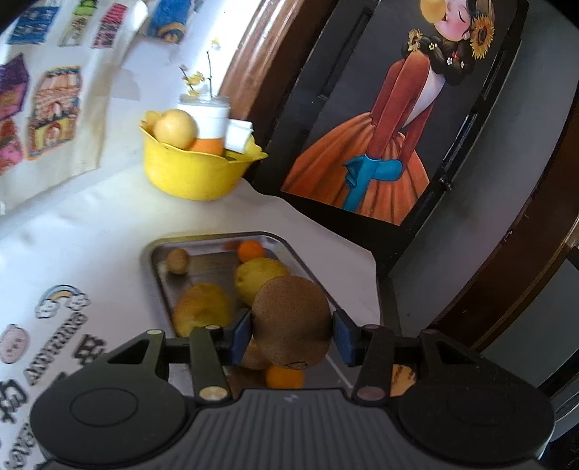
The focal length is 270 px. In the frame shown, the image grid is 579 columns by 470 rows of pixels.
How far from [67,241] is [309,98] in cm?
65.0

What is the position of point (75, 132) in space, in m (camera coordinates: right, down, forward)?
(-0.274, -0.152, 0.232)

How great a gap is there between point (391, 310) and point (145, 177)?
52.94 inches

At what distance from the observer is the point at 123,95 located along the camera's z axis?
28.6cm

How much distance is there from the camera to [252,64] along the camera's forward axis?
1.312 ft

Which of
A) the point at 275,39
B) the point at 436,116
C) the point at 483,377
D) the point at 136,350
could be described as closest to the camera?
the point at 483,377

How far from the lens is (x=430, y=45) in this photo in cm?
58.5

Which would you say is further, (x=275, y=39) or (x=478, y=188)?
(x=478, y=188)

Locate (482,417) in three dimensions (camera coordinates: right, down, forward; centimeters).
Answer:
(4.6, 4.0, 4.3)

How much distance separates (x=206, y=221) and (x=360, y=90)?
23.77 inches

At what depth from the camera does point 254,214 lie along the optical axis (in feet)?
1.481

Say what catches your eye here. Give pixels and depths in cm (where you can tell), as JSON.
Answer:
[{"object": "yellow bowl", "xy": [195, 172], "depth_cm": 33.9}, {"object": "small tan fruit", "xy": [177, 260], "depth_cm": 26.7}, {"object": "yellow lemon-like fruit", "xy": [258, 276]}, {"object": "metal tray", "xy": [289, 249], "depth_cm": 37.4}]

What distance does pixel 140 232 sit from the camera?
0.298 m

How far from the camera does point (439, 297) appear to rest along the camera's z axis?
1.066m

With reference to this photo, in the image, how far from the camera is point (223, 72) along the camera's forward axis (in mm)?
414

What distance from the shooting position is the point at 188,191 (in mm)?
368

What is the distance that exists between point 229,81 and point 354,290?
1.431ft

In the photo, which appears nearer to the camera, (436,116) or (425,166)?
(436,116)
